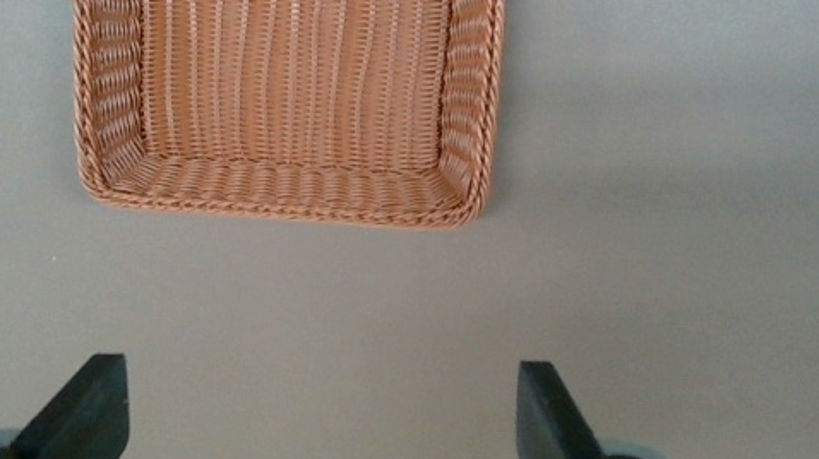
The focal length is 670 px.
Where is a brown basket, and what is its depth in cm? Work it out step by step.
Location: (278, 65)
Edges: (76, 52), (498, 82)
Size in the image = sqrt((498 - 76)^2 + (82 - 52)^2) = 423 px
Real size ≈ 34.4 cm
Distance from the camera = focal length * real size / size in the image = 670 * 34.4 / 423 = 54.5 cm
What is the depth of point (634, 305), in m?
0.639
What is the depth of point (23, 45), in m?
0.596
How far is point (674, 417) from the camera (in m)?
0.658
